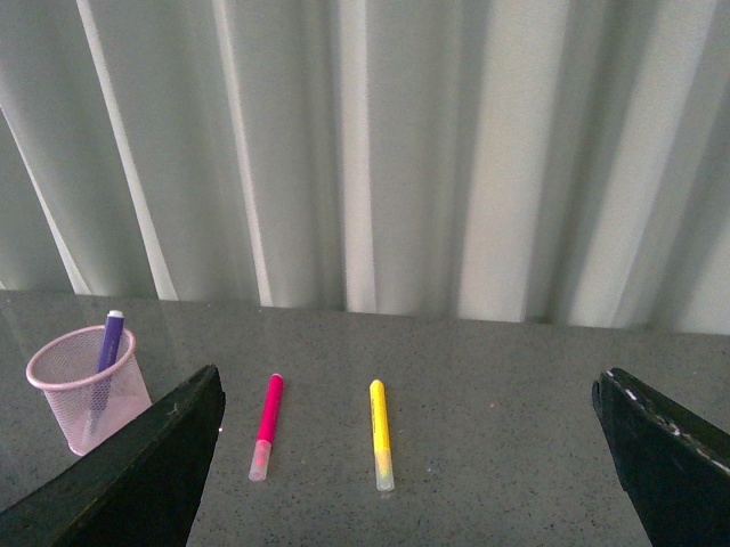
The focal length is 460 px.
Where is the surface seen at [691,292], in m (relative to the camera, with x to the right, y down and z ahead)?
(0.447, 0.018, 0.616)

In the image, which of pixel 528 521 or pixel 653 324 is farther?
pixel 653 324

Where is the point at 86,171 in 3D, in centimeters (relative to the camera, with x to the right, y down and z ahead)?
(-39.4, -15.2, 63.5)

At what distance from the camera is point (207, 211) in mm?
655

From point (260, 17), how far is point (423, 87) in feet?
0.641

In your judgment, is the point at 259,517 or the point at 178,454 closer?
the point at 178,454

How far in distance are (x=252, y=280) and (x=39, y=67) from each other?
381 millimetres

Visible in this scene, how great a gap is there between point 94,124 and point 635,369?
76.5cm

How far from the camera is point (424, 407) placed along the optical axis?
495mm

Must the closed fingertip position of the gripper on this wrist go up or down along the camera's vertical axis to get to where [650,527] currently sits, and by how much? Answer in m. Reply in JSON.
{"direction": "down", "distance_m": 0.023}

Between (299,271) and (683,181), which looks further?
(299,271)

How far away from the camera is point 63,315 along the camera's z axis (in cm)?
67.3

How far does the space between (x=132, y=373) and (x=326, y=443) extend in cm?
20.1

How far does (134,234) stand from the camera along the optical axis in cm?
69.1

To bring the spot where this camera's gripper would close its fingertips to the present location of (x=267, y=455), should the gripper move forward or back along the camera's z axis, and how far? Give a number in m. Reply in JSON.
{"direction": "forward", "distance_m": 0.334}

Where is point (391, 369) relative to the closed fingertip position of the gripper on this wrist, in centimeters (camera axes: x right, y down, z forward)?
(2.4, 8.8, 45.3)

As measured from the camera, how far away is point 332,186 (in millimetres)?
617

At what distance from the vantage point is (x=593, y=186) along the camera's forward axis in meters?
0.558

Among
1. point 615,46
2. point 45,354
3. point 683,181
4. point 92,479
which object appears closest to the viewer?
point 92,479

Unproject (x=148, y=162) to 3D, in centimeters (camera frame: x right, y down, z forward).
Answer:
(-27.9, -15.0, 58.1)

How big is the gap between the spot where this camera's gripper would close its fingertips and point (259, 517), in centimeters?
34.8

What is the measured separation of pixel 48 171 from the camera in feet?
2.006

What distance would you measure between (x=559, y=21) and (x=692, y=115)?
0.605 feet

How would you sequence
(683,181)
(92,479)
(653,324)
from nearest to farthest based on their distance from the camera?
(92,479), (683,181), (653,324)

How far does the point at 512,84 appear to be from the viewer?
19.40 inches

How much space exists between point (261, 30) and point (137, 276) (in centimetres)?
44.4

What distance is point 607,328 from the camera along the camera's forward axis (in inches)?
24.56
